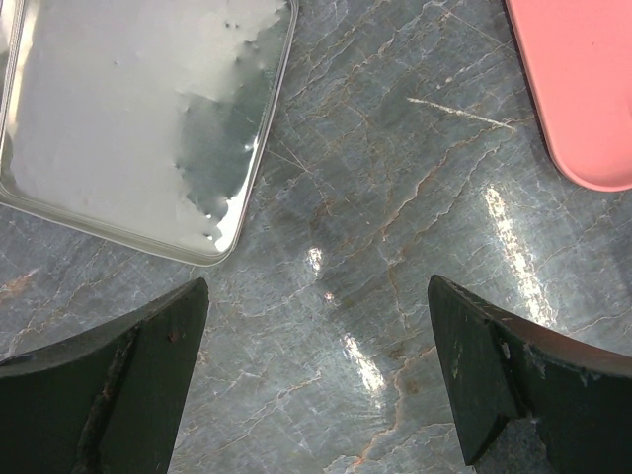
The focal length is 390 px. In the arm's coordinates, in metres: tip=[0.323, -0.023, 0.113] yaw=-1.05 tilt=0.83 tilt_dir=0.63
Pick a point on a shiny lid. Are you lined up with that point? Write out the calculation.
Shiny lid: at (118, 118)
Going straight down, the gripper lands at: (338, 257)
Offset right in the picture: about -0.143 m
Offset up in the picture: about 0.092 m
Picture right, in the arm's axes = (cos(yaw), sin(yaw)) = (cos(-1.05), sin(-1.05)) = (0.498, -0.867)
Picture up, in the arm's axes = (-sin(yaw), cos(yaw)) = (0.867, 0.498)
Move = offset right * picture right + offset up * picture up = -0.143 * (0.498, -0.867) + 0.092 * (0.867, 0.498) = (0.009, 0.170) m
Goal = tip + move = (0.323, -0.023) + (0.009, 0.170) = (0.332, 0.147) m
Distance to move = sqrt(0.009^2 + 0.170^2) = 0.170 m
Lined up (within 0.02 m)? 0.170 >= 0.02, so no
